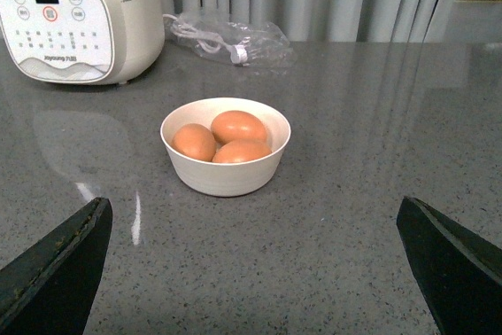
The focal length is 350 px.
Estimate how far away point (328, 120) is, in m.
0.423
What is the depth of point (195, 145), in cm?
30.8
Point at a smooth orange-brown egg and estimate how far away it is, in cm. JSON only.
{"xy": [241, 150], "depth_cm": 29.2}
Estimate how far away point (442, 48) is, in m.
0.665
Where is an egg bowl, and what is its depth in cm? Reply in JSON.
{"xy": [213, 179], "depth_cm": 28.5}
